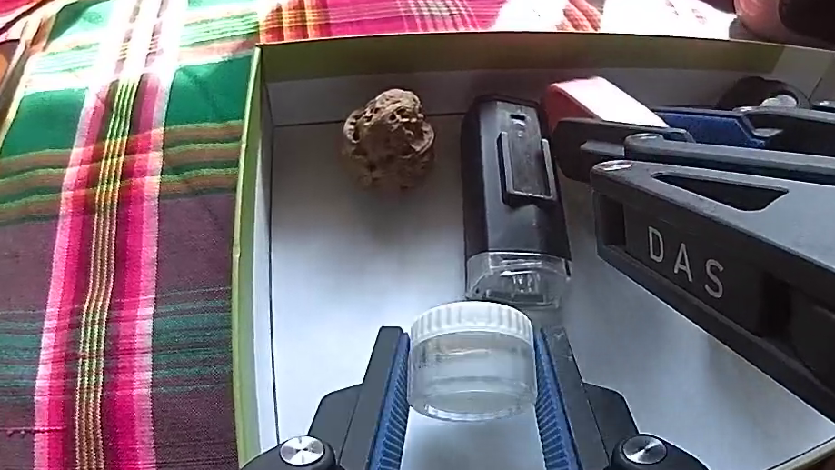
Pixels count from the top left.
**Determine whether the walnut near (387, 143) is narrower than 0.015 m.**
No

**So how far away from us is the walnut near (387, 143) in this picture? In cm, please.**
I'd estimate 15.1 cm.

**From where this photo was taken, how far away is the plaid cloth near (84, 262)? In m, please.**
Its depth is about 0.142 m.

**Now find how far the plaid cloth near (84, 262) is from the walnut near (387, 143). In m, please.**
I'd say 0.102 m.

